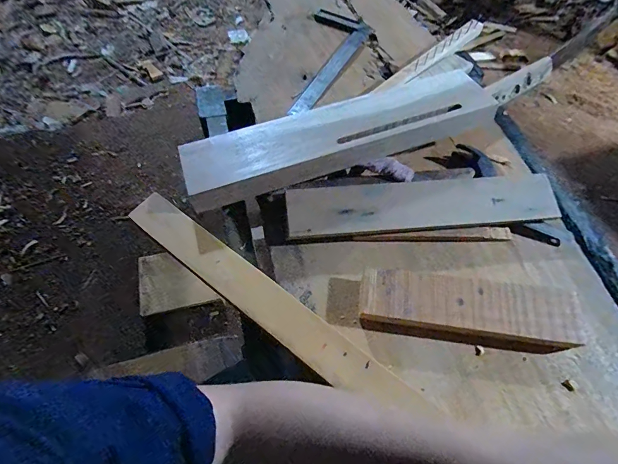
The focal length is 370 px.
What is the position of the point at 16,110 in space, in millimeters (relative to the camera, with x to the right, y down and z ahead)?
(-1282, -530, 1600)

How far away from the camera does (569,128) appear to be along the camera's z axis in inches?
64.70

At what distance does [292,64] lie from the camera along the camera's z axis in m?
0.668

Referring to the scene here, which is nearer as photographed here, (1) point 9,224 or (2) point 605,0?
(1) point 9,224

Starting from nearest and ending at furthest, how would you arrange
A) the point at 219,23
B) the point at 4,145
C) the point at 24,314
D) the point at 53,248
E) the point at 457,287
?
the point at 457,287, the point at 24,314, the point at 53,248, the point at 4,145, the point at 219,23

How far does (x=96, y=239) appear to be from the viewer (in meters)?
1.268

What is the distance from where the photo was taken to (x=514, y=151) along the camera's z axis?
1.941ft

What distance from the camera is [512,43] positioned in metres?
1.885

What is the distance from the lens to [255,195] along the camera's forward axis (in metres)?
0.495

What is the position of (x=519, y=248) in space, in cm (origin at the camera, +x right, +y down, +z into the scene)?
(28.5, 2.2, 49.5)

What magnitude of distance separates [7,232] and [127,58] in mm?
1054

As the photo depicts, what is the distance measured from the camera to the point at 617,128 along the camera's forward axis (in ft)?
5.389

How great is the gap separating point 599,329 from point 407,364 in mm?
243

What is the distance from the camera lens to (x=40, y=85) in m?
1.772

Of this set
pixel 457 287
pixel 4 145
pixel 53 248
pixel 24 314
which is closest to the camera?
pixel 457 287

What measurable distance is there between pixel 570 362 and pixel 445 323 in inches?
6.17

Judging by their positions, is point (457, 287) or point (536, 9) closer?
point (457, 287)

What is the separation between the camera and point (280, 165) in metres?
0.485

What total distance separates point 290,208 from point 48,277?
113.2 cm

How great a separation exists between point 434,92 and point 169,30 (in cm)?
181.8

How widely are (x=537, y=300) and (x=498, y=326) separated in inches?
2.53

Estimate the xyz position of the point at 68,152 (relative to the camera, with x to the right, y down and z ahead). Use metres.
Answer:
(-0.944, -0.311, 1.436)
